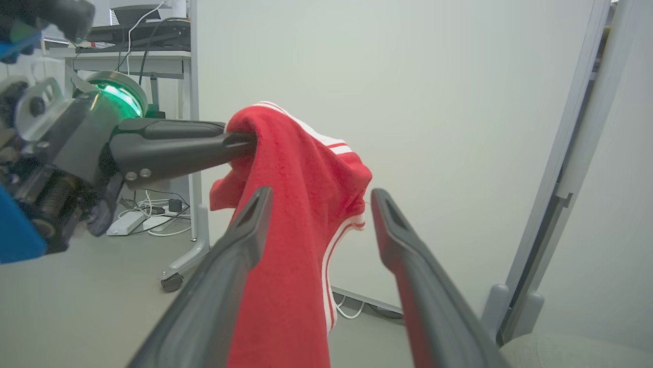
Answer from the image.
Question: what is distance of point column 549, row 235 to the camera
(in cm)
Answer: 55.7 cm

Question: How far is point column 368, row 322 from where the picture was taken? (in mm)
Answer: 765 mm

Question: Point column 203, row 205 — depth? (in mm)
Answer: 893 mm

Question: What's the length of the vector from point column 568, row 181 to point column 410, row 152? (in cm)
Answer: 34.2 cm

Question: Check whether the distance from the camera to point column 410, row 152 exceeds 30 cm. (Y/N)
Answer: Y

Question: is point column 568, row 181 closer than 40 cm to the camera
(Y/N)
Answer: N

